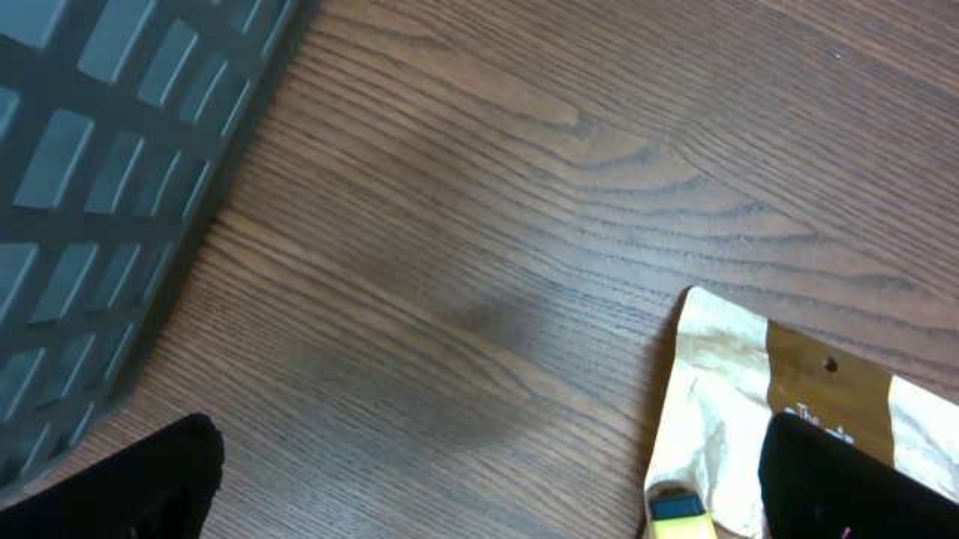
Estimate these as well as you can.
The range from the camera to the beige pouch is 226mm.
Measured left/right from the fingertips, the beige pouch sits 128mm right.
